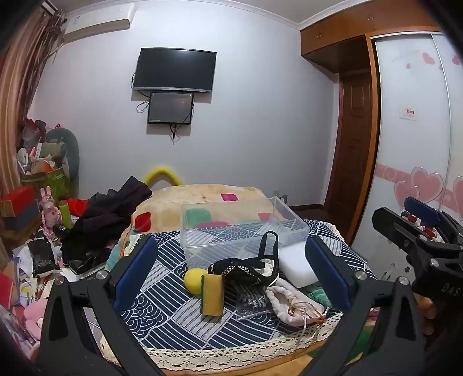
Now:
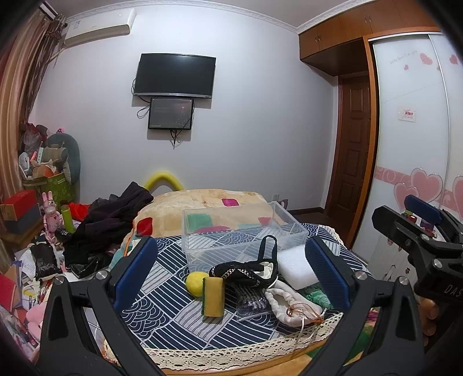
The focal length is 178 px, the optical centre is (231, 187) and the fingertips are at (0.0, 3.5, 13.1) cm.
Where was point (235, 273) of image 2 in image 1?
[235, 270]
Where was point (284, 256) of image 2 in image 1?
[285, 253]
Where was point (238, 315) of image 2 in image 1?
[237, 314]
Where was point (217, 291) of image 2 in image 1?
[216, 289]
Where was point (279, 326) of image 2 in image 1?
[279, 326]
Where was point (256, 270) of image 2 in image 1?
[256, 267]
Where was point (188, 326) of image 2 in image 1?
[186, 325]
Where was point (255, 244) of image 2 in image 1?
[255, 240]
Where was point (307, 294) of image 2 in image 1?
[309, 292]
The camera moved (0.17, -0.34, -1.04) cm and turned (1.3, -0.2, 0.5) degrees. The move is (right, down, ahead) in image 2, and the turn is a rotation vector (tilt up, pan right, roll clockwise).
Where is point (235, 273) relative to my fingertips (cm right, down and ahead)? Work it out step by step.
Match in image 1: (235, 270)
Lens distortion: small
With the camera's turn undone = (235, 270) rotated by (-1.3, 0.2, -0.5) degrees = (236, 275)
Shift in y = 275 - 273 = 2 px, too small to triangulate
Estimated depth ~ 24.0 cm
Right of the camera ~ 0.5 cm
Down from the camera ~ 12.7 cm
Offset = (right, down, depth) - fingertips = (0.5, 12.7, 24.0) - (0.0, 3.5, 13.1) = (0.5, 9.2, 10.9) cm
Between the fingers? no
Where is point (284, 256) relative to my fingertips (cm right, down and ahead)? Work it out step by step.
Match in image 1: (285, 253)
Lens distortion: small
With the camera's turn undone = (285, 253) rotated by (-1.3, 0.2, -0.5) degrees = (287, 257)
Shift in x = 287 - 284 = 3 px, too small to triangulate
Estimated depth ~ 30.6 cm
Right of the camera ~ 9.9 cm
Down from the camera ~ 13.0 cm
Offset = (right, down, depth) - fingertips = (9.9, 13.0, 30.6) - (0.0, 3.5, 13.1) = (9.9, 9.5, 17.5) cm
Between the fingers? no
